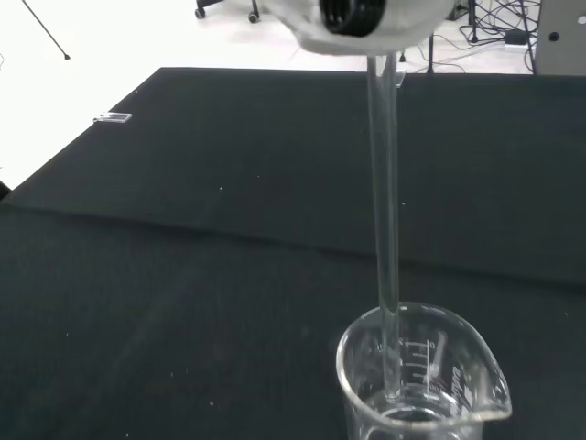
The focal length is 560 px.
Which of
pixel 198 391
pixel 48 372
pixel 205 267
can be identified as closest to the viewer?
pixel 198 391

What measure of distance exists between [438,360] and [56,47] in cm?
331.1

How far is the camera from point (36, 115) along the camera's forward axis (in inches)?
96.65

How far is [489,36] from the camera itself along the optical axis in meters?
2.519

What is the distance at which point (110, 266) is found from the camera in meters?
0.476

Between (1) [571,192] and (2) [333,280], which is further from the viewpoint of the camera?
(1) [571,192]

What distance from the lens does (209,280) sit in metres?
0.448

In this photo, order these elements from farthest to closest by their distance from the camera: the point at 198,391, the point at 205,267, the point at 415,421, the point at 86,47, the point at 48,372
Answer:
1. the point at 86,47
2. the point at 205,267
3. the point at 48,372
4. the point at 198,391
5. the point at 415,421

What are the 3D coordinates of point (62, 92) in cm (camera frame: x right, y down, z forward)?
(-108.1, -59.9, 262.0)

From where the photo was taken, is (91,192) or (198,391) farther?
(91,192)

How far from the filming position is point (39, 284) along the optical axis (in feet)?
1.540

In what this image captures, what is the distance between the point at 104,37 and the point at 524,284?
124.69 inches

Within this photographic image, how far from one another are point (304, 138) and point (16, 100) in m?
2.446

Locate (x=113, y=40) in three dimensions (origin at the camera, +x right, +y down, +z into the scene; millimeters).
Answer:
(-993, -981, 3070)

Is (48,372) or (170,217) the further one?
(170,217)

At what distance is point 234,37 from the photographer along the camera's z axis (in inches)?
113.50

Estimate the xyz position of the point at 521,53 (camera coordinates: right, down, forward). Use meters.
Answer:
(0.938, -0.697, 2.348)

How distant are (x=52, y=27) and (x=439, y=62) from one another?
2352mm

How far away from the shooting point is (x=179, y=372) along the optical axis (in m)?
0.381

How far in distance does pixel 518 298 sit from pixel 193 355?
0.231 metres

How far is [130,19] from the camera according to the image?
3.306 meters

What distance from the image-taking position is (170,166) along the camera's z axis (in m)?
0.594

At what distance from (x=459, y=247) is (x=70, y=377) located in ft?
0.993
